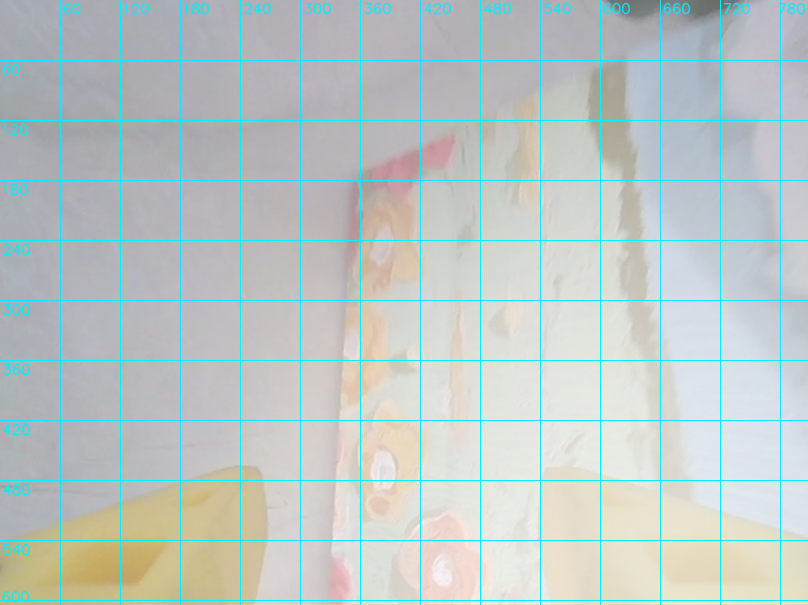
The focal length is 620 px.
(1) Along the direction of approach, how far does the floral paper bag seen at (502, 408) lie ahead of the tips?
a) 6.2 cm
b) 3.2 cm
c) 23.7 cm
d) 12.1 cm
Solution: a)
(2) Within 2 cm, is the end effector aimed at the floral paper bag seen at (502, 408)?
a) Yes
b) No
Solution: b)
